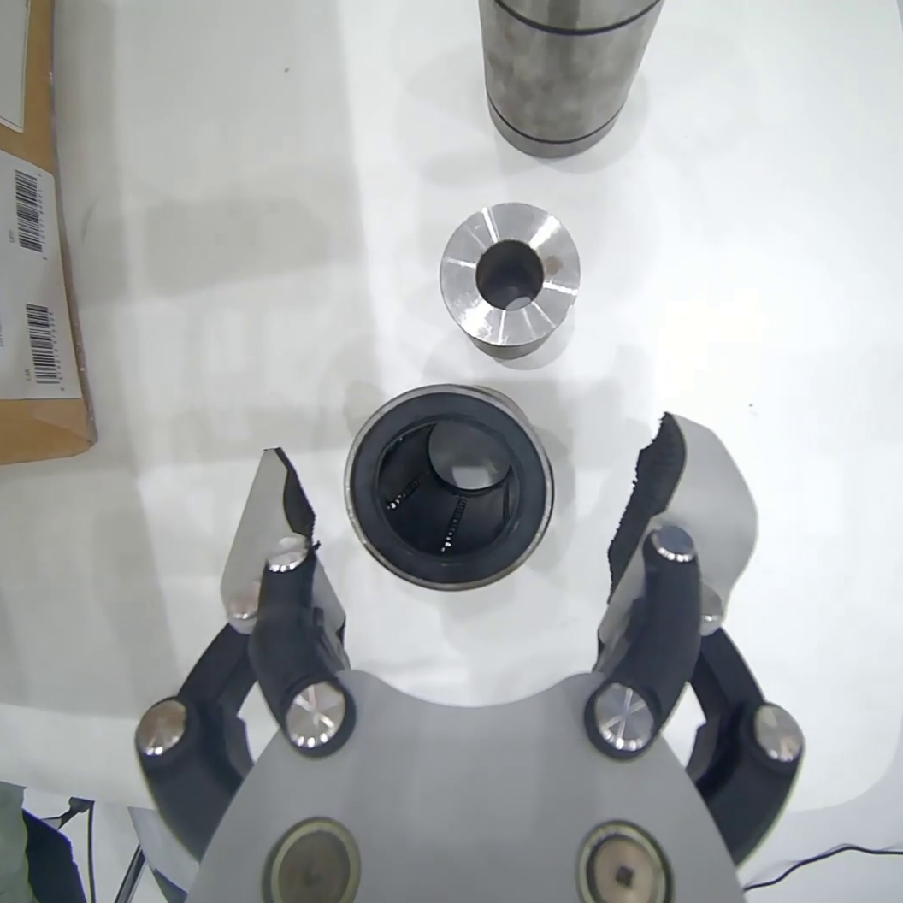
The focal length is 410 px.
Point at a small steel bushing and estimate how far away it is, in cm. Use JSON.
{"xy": [508, 291], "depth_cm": 11.3}
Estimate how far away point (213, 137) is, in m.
0.159
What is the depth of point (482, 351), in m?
0.160
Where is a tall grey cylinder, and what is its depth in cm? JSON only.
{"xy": [567, 79], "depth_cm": 10.8}
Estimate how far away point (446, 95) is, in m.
0.150
